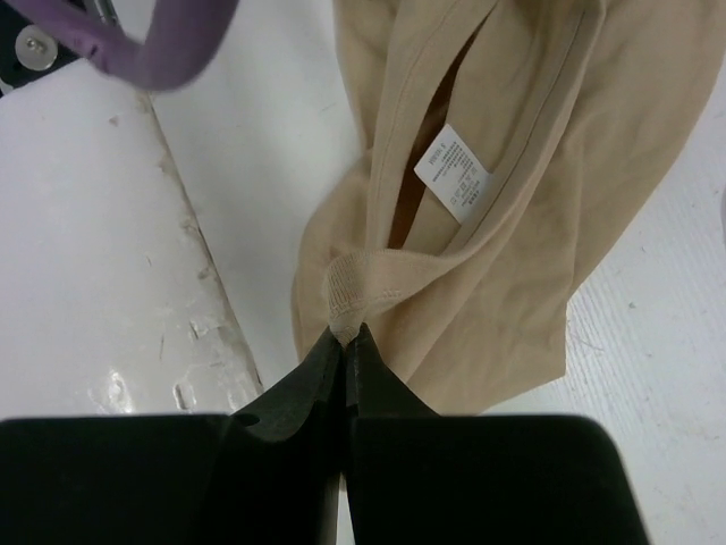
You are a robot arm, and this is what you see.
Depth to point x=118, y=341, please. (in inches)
roughly 12.0 in
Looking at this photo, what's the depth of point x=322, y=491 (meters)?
roughly 0.062 m
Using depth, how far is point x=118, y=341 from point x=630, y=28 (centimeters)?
roughly 35.8 cm
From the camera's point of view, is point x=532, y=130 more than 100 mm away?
yes
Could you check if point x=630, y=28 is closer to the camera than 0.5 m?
yes
